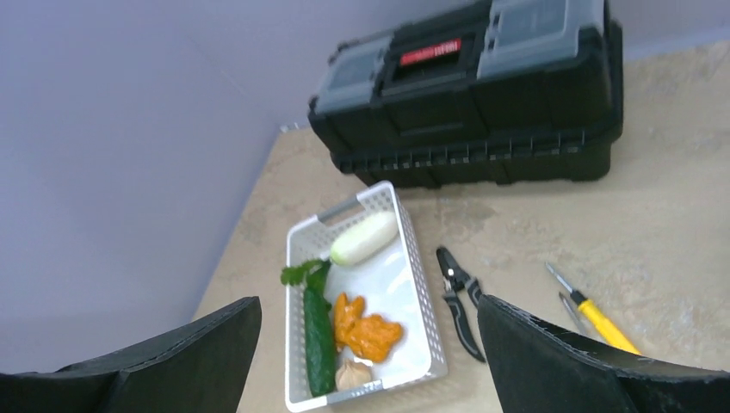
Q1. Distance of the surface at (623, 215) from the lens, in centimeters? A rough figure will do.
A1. 46cm

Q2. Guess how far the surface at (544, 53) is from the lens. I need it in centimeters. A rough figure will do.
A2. 39cm

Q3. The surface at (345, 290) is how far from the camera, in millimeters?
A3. 626mm

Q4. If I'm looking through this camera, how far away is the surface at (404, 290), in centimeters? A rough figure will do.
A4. 57cm

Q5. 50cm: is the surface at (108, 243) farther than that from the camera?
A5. yes

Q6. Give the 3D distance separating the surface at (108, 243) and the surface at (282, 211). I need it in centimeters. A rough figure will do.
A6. 33cm

